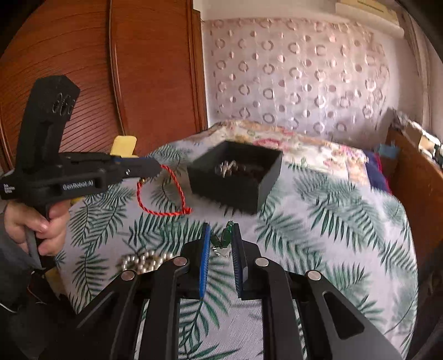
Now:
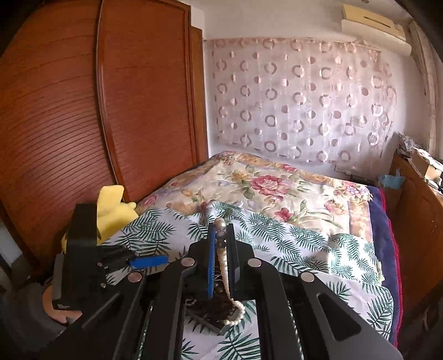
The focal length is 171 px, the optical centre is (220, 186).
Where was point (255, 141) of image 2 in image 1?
[253, 114]
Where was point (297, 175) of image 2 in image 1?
[296, 138]
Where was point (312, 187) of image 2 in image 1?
[311, 148]
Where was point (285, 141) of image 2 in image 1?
[283, 112]
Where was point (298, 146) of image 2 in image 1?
[296, 117]
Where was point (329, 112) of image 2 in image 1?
[324, 86]
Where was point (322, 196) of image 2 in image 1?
[321, 155]
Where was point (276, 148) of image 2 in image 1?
[274, 119]
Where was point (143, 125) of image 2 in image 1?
[151, 91]
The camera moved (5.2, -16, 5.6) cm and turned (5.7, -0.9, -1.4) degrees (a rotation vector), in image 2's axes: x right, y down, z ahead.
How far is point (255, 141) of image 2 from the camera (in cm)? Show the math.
Same point in image 1: (253, 114)
Lens distortion: too large to triangulate
Depth: about 206.1 cm
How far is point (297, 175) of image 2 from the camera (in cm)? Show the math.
Same point in image 1: (296, 138)
Lens distortion: too large to triangulate
Depth: about 119.4 cm
